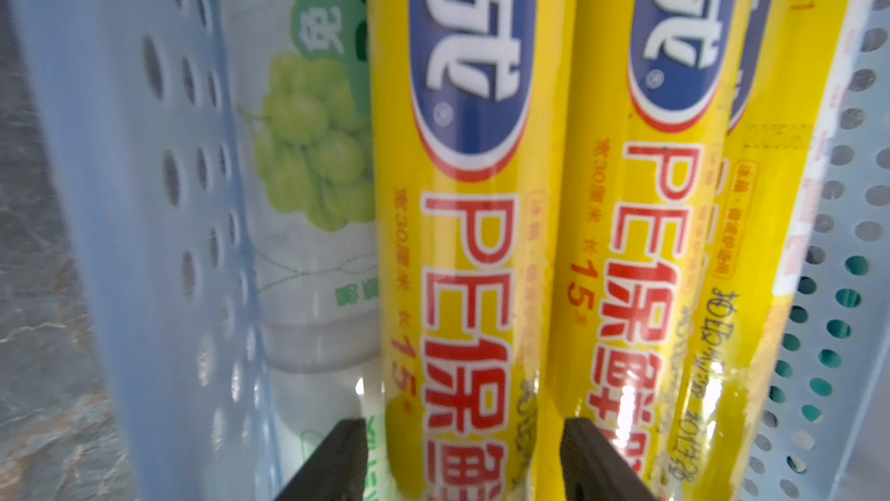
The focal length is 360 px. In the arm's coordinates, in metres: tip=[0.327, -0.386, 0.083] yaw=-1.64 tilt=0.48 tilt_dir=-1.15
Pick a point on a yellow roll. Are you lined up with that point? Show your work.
Yellow roll: at (467, 252)
Spot straight below the gripper: (455, 437)
Gap right in the image ≈ -0.007 m (measured parallel to the ground, though from here the point appears right of the landing spot)
Gap up in the image ≈ 0.055 m
Image right, in the arm's axes = (cos(yaw), sin(yaw)) = (cos(-1.64), sin(-1.64)) = (-0.069, -0.998)
Image up, in the arm's axes = (-sin(yaw), cos(yaw)) = (0.998, -0.069)
Move = gap right · image right + gap up · image up = -0.007 · (-0.069, -0.998) + 0.055 · (0.998, -0.069) = (0.055, 0.003) m
Target = tip + move = (0.327, -0.386) + (0.055, 0.003) = (0.382, -0.383) m
Length of the move = √(0.055² + 0.003²) = 0.055 m
Lined up (within 0.02 m)? 0.055 ≥ 0.02, so no
